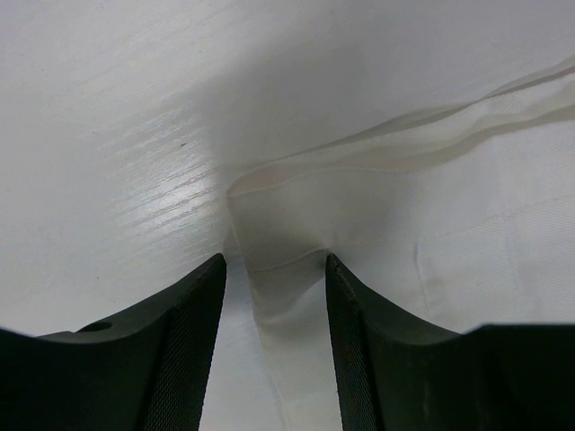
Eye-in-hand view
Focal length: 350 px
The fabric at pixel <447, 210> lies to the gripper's right.
